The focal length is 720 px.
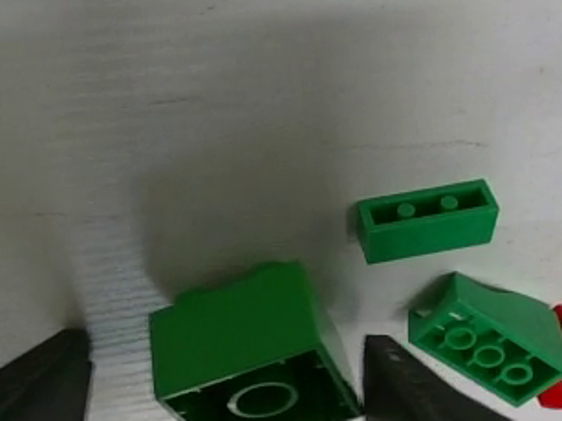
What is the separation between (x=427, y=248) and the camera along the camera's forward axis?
0.134m

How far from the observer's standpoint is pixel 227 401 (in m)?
0.135

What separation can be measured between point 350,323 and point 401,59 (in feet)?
0.223

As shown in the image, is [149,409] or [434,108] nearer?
[434,108]

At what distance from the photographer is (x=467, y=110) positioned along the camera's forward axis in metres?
0.121

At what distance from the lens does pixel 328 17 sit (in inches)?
4.07

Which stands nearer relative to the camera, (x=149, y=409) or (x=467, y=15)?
(x=467, y=15)

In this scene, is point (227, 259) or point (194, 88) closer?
point (194, 88)

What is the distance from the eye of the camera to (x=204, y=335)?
0.132 metres

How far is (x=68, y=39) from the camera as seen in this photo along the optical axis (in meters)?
0.098

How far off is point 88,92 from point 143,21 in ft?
0.046

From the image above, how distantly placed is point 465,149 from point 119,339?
78 millimetres

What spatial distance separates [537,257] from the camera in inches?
6.06

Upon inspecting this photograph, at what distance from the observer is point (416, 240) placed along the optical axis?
13.2 cm

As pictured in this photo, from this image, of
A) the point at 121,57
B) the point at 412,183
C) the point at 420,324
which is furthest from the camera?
the point at 420,324

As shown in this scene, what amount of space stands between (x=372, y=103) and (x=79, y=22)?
0.151 ft

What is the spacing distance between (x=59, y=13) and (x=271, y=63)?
30mm

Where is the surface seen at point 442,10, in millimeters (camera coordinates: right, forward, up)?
(23, 106, 28)

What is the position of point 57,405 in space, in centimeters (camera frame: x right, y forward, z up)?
(-3.8, 11.9, -3.3)

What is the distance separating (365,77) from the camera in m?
0.112

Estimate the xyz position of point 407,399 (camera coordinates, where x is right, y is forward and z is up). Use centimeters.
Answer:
(1.8, 10.3, -2.7)

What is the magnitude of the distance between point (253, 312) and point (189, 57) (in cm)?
5.0

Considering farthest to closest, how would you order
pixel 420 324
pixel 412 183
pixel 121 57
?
pixel 420 324 > pixel 412 183 > pixel 121 57
